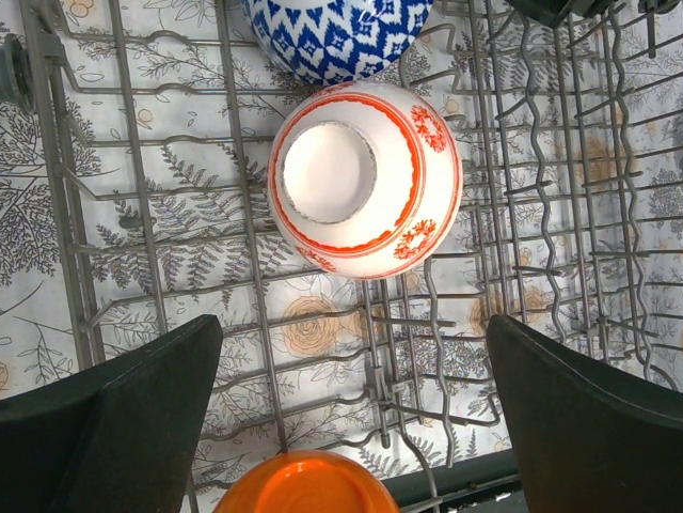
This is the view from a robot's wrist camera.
- What is the fingertip distance to the orange bowl at pixel (305, 480)?
[A] 210 mm
[B] 118 mm
[C] 375 mm
- B
- Euclidean distance, fingertips → the patterned bowl at pixel (365, 162)?
[A] 32 mm
[B] 88 mm
[C] 53 mm
- B
